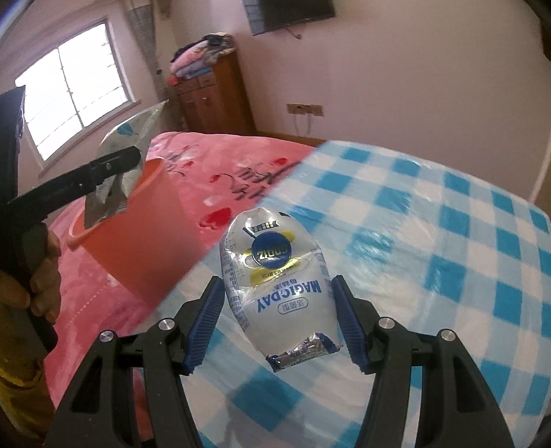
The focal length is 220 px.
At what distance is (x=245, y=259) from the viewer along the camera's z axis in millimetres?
117

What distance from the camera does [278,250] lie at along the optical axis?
12.0 cm

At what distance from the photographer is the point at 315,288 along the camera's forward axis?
101 mm

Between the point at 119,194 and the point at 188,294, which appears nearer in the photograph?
the point at 119,194

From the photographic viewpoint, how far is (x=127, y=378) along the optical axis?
5.3 cm

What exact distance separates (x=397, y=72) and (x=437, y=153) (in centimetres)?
57.0

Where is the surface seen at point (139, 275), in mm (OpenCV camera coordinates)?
(-211, 79, 287)

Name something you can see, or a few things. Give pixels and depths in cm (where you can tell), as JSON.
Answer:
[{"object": "blue checked sheet", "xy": [457, 259], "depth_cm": 21.8}, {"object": "crumpled clear pouch", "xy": [276, 285]}]

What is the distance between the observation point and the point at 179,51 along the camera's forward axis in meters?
1.47

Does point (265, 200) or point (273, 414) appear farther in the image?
point (265, 200)

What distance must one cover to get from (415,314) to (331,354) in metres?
0.10

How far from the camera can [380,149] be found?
1.433ft

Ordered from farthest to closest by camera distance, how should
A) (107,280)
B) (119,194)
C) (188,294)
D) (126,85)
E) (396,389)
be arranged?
1. (126,85)
2. (107,280)
3. (188,294)
4. (119,194)
5. (396,389)

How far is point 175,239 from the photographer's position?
1.052 ft

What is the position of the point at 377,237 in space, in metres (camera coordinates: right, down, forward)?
(0.141, 0.018, 0.282)

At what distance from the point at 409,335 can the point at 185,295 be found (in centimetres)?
28.8

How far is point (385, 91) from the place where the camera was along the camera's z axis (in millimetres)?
1071
